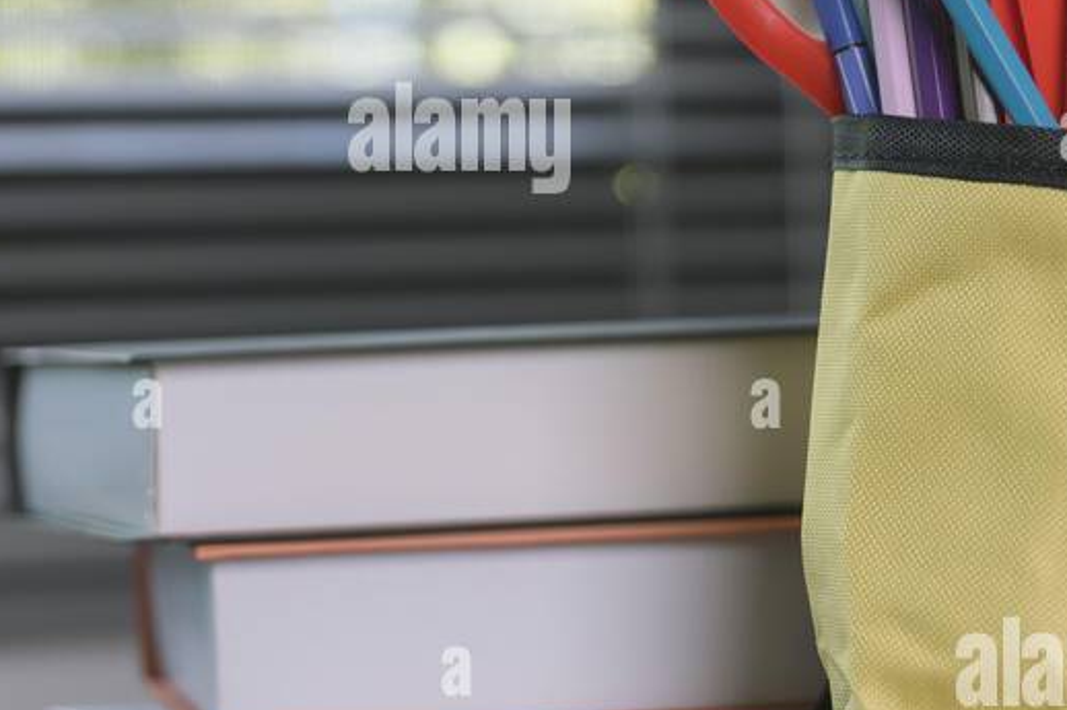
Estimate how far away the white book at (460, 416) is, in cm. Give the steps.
Opposite edges: (11, 452), (807, 416)
True size: about 20.4 cm
Size in the image = sqrt((807 - 11)^2 + (452 - 416)^2) = 797 px
Focal length: about 2870 px
Distance = focal length * true size / size in the image = 2870 * 20.4 / 797 = 73.5 cm
